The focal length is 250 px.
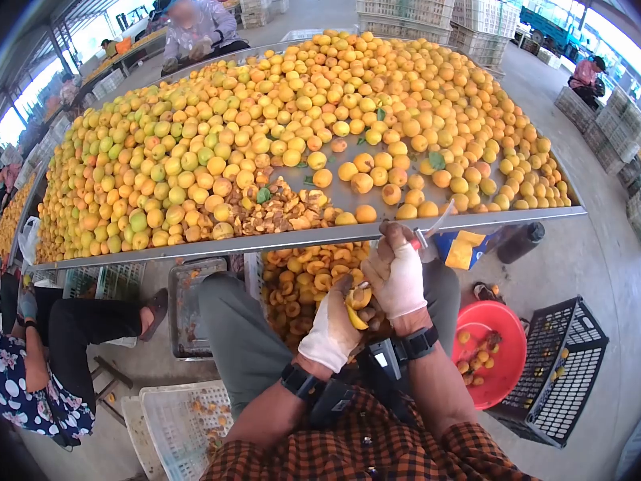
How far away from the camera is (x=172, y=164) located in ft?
1.626

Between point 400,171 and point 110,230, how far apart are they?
2.444ft

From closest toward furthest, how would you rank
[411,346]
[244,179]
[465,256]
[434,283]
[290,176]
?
[411,346] < [434,283] < [244,179] < [290,176] < [465,256]

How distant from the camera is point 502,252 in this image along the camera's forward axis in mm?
838

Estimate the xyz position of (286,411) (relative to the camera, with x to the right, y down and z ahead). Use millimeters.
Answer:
(-47, 221, 261)

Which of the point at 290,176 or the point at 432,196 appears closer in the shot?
the point at 432,196

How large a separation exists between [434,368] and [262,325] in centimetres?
32.2

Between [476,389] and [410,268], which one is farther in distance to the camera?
[476,389]

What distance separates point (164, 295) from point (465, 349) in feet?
3.887

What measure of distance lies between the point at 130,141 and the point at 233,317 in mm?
596

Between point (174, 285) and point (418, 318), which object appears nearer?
point (418, 318)

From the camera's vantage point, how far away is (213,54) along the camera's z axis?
1062 millimetres

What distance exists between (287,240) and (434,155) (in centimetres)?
38.5

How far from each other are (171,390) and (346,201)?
68.2 centimetres

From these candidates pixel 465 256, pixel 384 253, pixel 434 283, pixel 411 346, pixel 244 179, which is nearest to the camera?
pixel 411 346

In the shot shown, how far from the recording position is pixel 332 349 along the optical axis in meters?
0.294

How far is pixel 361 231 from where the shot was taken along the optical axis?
433mm

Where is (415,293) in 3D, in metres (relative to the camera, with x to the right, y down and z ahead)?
(0.125, 0.071, 0.304)

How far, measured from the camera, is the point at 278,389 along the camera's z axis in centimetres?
27.7

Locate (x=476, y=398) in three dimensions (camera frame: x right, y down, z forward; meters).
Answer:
(0.541, 0.560, 0.598)

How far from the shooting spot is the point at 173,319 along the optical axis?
82.3 centimetres

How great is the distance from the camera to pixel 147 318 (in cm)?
77.7

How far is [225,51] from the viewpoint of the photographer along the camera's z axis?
1047 millimetres
